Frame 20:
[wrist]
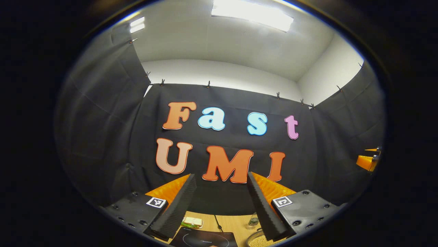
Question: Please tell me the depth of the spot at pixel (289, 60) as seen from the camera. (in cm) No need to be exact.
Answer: 146 cm

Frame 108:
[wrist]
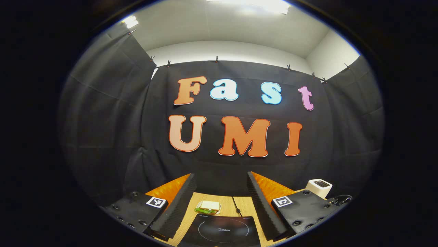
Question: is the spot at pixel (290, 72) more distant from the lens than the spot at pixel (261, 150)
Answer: yep

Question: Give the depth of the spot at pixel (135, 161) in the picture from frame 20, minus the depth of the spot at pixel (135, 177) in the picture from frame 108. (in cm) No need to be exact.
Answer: 10 cm

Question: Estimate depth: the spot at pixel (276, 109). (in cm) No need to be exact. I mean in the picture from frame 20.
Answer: 94 cm

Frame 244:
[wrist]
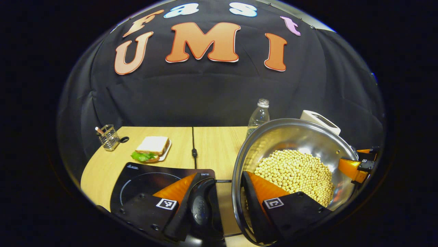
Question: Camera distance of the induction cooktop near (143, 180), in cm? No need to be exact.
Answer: 20 cm

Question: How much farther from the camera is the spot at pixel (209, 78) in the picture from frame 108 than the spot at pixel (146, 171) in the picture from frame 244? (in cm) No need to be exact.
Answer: 67 cm

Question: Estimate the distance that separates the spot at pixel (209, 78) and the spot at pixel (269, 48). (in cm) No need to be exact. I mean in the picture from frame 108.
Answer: 158 cm

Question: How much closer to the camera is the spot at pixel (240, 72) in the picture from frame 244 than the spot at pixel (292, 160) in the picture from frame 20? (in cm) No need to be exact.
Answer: 21 cm

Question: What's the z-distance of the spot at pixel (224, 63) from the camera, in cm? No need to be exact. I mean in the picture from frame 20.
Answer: 202 cm

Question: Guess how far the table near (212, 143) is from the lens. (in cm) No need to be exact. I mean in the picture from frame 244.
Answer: 44 cm

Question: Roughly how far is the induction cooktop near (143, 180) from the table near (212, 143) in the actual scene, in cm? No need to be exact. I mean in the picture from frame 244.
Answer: 31 cm

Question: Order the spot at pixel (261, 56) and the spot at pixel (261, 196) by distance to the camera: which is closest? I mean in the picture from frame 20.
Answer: the spot at pixel (261, 196)

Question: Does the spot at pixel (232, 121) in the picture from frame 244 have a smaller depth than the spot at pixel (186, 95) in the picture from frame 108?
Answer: yep

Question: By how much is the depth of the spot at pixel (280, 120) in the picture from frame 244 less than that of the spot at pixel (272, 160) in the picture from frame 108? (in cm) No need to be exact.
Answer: 49 cm

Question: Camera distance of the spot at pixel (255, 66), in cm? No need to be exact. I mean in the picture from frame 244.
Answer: 45 cm

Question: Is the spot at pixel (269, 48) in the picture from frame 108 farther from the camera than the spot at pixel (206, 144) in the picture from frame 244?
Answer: yep

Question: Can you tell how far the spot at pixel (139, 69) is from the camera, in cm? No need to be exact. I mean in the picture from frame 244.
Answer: 41 cm

